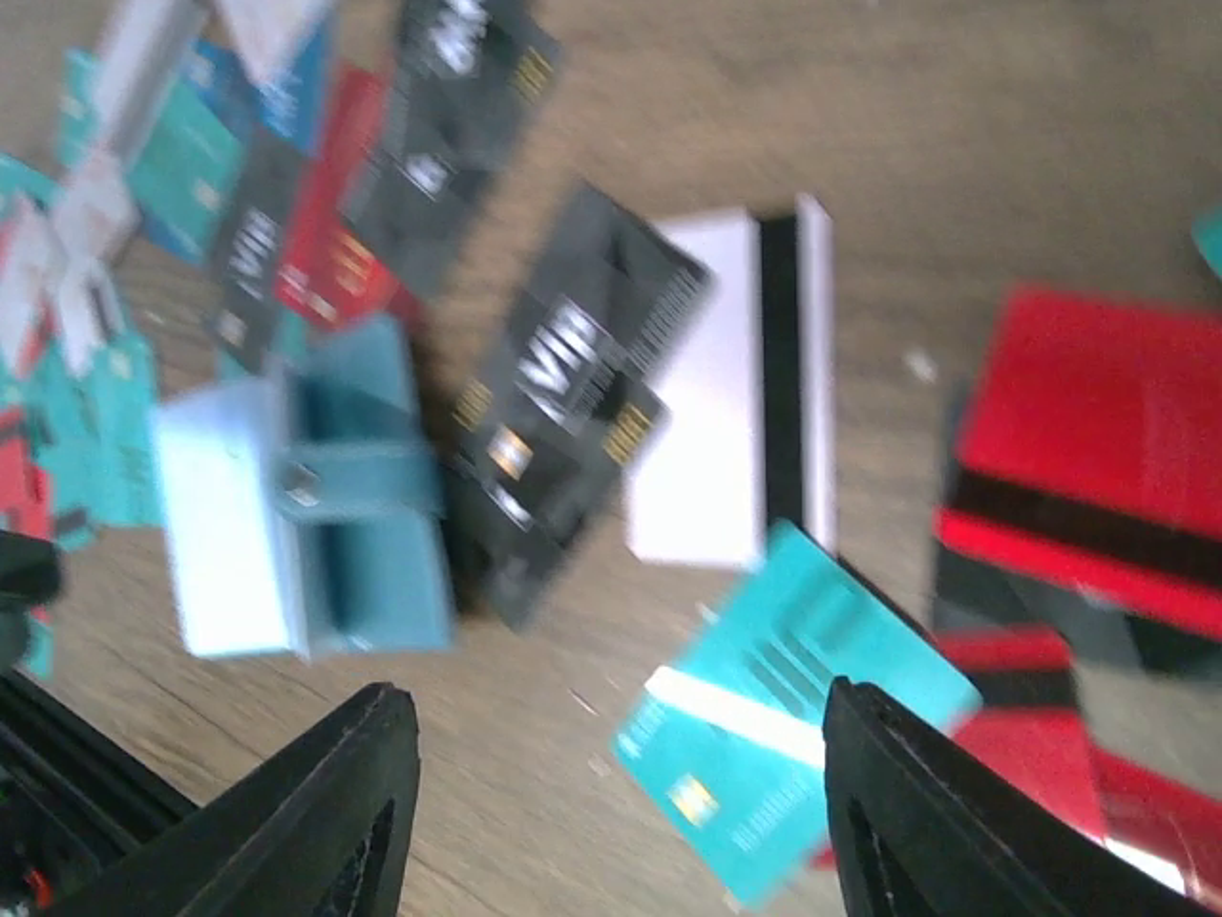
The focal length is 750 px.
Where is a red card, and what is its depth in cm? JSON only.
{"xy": [1089, 486], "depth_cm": 14.3}
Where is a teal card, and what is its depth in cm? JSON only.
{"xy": [722, 736], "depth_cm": 18.9}
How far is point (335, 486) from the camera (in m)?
0.21
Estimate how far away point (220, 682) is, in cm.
31.6
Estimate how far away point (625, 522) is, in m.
0.20
